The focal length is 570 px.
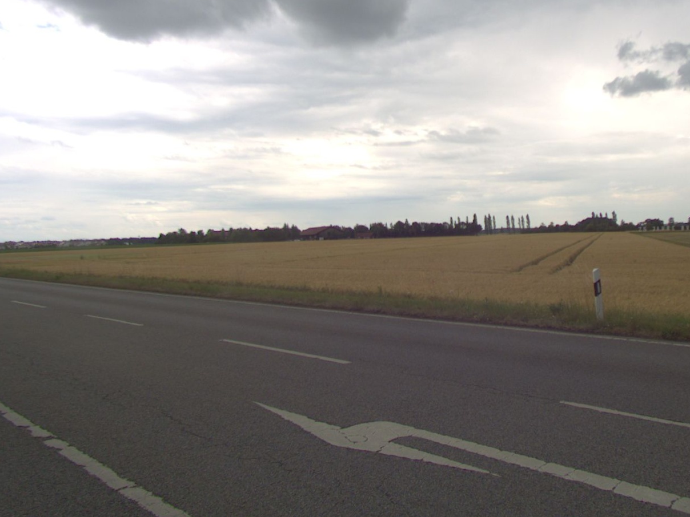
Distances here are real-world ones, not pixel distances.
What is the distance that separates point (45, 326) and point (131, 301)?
5983 mm

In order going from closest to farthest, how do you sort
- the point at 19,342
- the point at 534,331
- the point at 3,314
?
the point at 534,331 → the point at 19,342 → the point at 3,314

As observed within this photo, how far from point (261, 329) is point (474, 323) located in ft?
13.3

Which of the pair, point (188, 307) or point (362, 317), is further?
point (188, 307)

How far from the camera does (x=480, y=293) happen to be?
17537 millimetres

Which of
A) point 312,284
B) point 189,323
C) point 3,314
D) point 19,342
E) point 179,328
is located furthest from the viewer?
point 312,284

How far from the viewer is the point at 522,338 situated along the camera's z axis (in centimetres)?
891

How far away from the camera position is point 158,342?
981 cm

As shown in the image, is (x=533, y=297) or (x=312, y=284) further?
(x=312, y=284)

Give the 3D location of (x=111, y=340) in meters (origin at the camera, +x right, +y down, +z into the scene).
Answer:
(-3.87, 1.34, 10.12)

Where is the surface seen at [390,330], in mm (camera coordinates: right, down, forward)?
(864, 1276, 10509)

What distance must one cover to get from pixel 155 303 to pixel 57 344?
25.5 ft

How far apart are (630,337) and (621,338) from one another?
13cm

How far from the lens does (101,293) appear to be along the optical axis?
23098 millimetres

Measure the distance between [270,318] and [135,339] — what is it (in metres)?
3.36

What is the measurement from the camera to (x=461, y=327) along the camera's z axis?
409 inches

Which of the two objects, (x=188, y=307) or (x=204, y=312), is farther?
(x=188, y=307)

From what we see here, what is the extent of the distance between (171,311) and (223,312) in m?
1.57

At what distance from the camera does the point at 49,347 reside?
31.6 ft

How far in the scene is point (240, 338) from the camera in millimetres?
10011

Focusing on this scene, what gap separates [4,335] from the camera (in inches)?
447

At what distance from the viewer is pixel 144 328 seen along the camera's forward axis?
459 inches

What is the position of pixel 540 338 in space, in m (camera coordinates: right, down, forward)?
(3.11, 1.24, 8.78)
